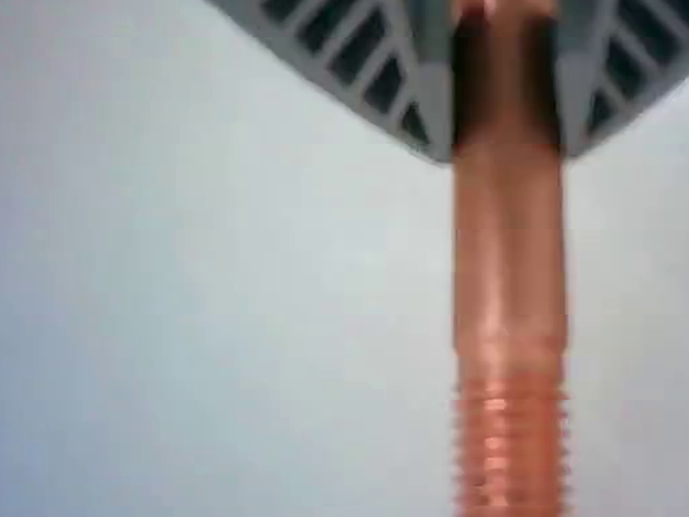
Prompt: What's the range from the camera to point (195, 407)? Use cm. Just the number.
Response: 17.0

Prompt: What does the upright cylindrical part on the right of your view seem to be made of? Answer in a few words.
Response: Copper or copper-coloured metal

Prompt: Depth estimate for the copper bolt at (507, 353), please. Use cm. Just the number.
Response: 7.6

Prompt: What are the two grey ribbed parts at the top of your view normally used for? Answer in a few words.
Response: Gripping and holding objects

Prompt: I want to know how far point (367, 220) is from the copper bolt at (507, 353). Use cm. Just the number.
Response: 6.2

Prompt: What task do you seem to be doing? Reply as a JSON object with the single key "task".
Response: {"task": "holding a threaded rod-shaped part between the gripper fingers"}

